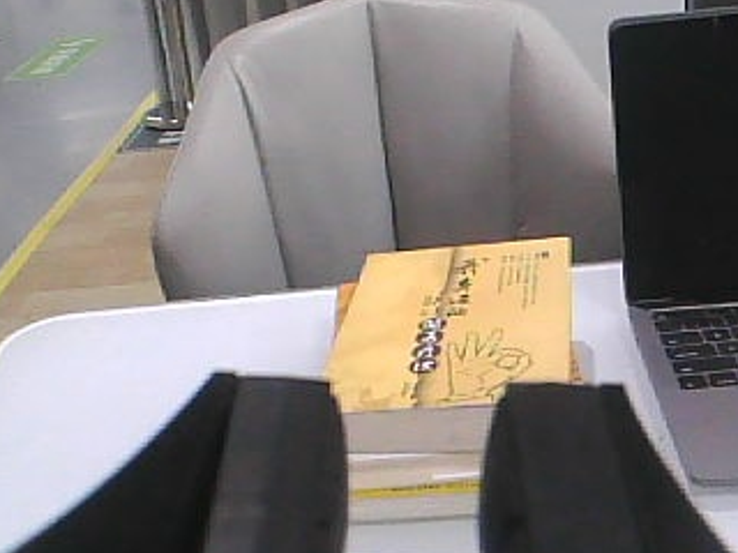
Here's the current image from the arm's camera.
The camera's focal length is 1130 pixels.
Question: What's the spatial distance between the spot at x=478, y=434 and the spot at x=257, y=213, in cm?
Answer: 55.4 centimetres

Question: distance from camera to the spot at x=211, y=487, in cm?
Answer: 9.5 centimetres

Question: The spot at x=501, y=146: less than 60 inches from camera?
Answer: yes

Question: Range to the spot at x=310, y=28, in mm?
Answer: 1157 millimetres

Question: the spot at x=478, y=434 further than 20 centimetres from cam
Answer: yes

